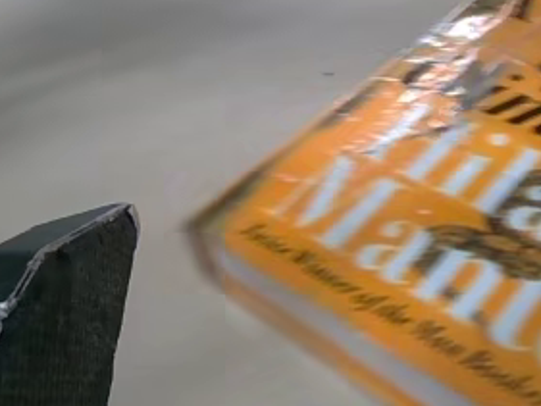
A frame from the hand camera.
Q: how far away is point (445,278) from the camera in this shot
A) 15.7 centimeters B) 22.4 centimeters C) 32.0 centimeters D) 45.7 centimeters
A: B
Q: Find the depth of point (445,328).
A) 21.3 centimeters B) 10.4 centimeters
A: A
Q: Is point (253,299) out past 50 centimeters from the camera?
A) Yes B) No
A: B
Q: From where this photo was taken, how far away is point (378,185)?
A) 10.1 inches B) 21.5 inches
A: A
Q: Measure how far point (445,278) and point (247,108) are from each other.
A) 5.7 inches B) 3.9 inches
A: A
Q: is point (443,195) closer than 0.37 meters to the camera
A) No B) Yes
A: B
